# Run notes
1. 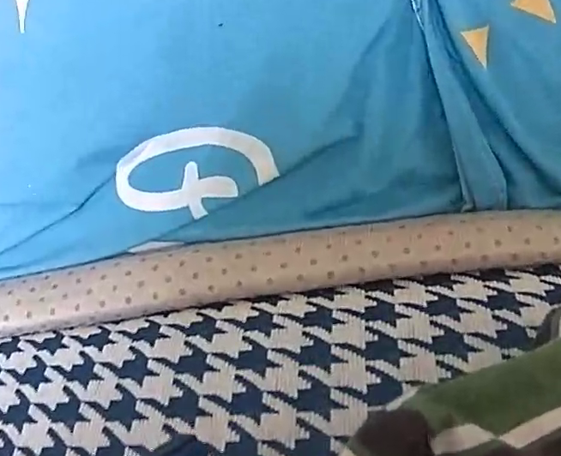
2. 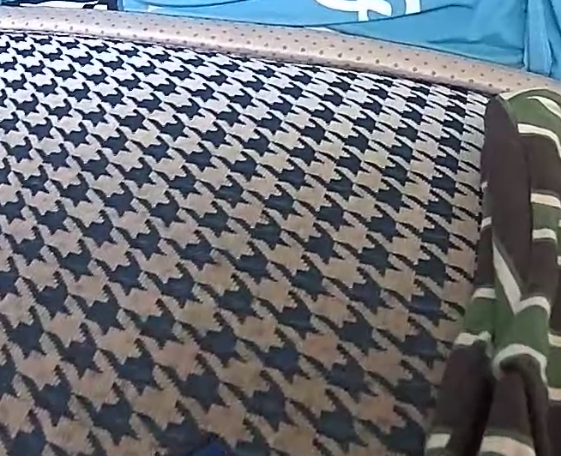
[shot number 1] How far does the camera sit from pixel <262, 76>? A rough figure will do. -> 11 inches
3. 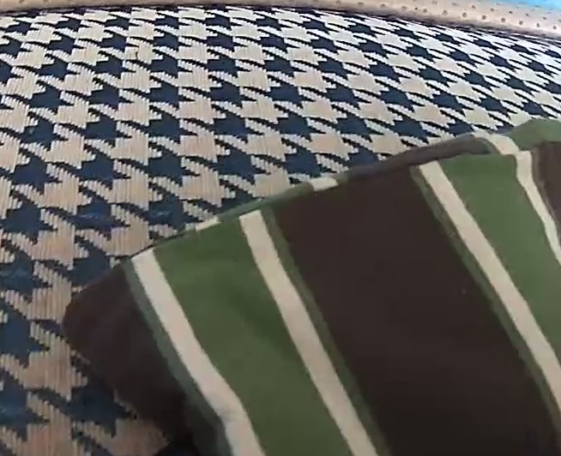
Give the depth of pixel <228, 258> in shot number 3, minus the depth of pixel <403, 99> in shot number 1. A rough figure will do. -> -5 inches
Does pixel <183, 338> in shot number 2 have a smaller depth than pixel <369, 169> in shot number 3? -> no
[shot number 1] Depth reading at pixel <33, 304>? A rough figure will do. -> 11 inches
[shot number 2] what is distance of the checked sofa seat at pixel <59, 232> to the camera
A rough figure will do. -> 11 inches
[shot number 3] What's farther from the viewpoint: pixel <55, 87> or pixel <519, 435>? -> pixel <55, 87>
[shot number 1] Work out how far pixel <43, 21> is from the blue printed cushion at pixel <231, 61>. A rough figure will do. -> 4 inches
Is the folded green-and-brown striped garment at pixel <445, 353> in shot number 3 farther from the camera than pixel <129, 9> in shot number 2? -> no
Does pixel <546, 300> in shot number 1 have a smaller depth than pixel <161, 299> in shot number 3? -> no
